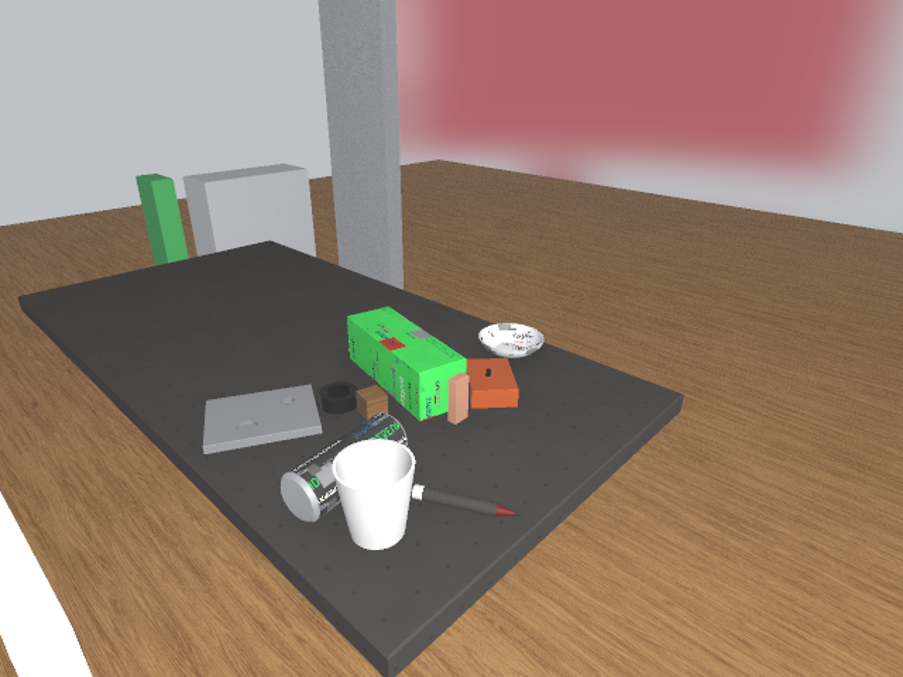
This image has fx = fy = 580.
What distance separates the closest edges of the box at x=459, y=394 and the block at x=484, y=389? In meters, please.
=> 0.018 metres
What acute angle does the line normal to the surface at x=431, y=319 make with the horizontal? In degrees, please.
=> 90 deg
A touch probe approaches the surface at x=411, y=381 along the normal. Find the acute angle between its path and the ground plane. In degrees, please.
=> 0 deg
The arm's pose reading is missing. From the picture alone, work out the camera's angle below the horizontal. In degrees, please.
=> 26 deg
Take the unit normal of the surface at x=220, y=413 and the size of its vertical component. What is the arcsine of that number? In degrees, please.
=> 90 deg
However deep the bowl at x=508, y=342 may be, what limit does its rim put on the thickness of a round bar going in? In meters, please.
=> 0.094 metres
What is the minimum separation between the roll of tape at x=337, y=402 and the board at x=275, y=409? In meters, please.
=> 0.006 metres
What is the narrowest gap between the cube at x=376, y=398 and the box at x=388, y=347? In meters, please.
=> 0.024 metres
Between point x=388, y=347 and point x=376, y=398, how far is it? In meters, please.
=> 0.071 metres
